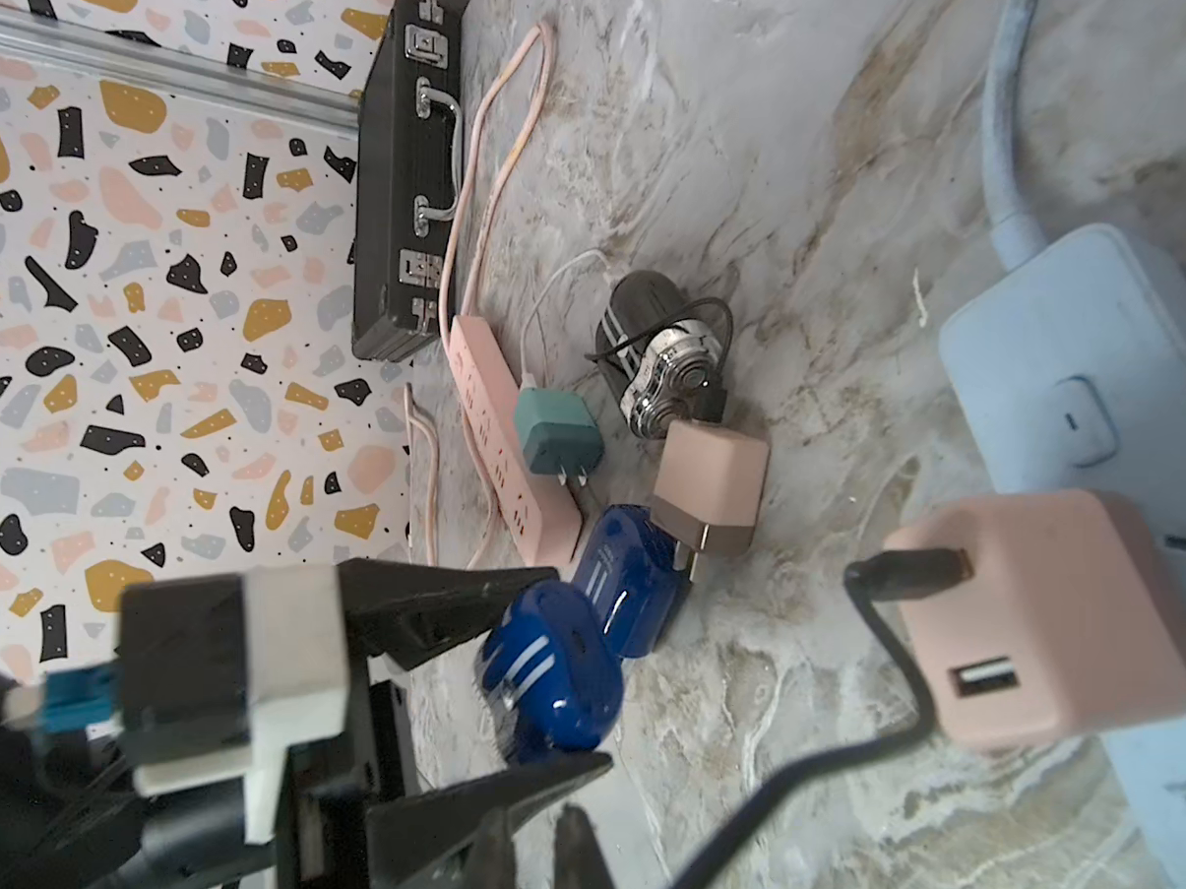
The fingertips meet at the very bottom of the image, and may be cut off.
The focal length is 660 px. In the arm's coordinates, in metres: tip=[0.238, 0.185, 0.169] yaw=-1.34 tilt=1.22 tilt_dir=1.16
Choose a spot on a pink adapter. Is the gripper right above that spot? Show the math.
Pink adapter: pixel (1057, 616)
Where the gripper would land: (1127, 737)
Error right in the picture ≈ 0.023 m (measured in the arm's xy plane; from this camera angle, the point appears left of the landing spot)
Error up in the picture ≈ 0.029 m
Picture right, in the arm's axes = (cos(yaw), sin(yaw)) = (cos(-1.34), sin(-1.34)) = (0.229, -0.973)
Picture up, in the arm's axes = (-sin(yaw), cos(yaw)) = (0.973, 0.229)
Move = error right × picture right + error up × picture up = 0.023 × (0.229, -0.973) + 0.029 × (0.973, 0.229) = (0.033, -0.016) m
New position = tip + move = (0.238, 0.185) + (0.033, -0.016) = (0.271, 0.169) m
Distance to move = √(0.033² + (-0.016)²) = 0.037 m
Lined up (within 0.02 m)? 0.037 ≥ 0.02, so no
